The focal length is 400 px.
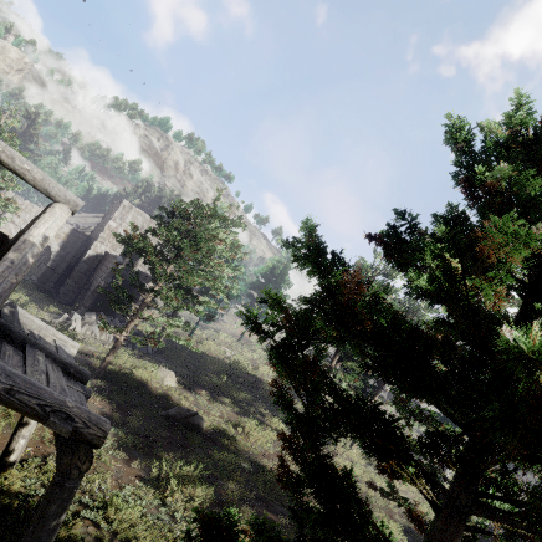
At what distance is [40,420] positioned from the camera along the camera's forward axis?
6.10 metres

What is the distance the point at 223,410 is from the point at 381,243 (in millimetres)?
17953

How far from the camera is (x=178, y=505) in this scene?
38.8 ft

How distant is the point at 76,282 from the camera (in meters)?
33.3

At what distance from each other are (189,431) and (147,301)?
5.90m

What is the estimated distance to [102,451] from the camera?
504 inches

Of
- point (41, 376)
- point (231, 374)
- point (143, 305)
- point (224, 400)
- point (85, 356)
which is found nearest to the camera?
point (41, 376)

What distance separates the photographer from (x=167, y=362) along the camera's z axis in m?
25.3

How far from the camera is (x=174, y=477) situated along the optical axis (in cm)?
1337

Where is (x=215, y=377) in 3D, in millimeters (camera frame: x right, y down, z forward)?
(-3644, 7043, 27290)

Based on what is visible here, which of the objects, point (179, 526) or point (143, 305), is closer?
point (179, 526)

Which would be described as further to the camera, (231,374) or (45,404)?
(231,374)

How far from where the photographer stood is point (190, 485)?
13.4 metres

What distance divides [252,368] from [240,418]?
41.5 ft

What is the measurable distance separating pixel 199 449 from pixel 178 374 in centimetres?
787

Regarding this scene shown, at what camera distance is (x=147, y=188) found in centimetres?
7212

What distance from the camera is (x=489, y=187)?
370 centimetres

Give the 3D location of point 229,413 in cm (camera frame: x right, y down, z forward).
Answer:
(-220, 762, 2210)

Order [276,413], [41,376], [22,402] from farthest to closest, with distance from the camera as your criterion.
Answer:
[276,413], [41,376], [22,402]

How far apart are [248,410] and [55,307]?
53.3ft

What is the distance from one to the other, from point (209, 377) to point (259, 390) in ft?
15.0

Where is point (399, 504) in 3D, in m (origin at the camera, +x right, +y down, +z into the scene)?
(3.89, 6.95, 12.29)
